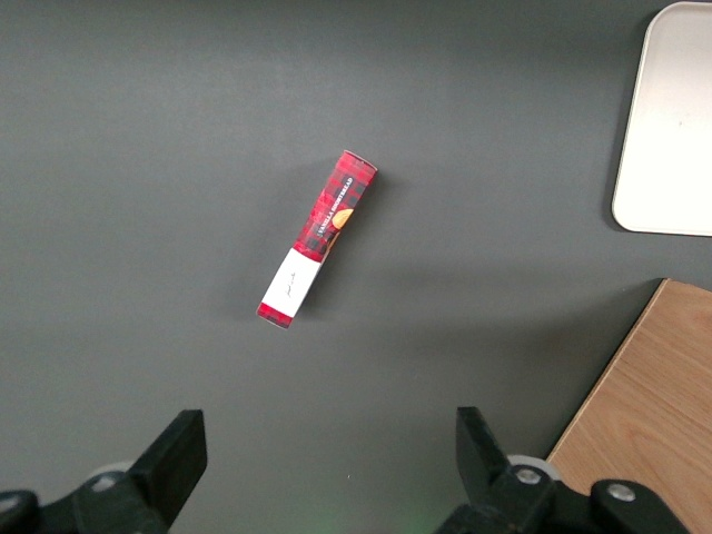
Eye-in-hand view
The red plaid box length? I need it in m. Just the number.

0.21

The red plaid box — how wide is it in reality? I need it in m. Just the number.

0.04

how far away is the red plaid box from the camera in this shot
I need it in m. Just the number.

0.45

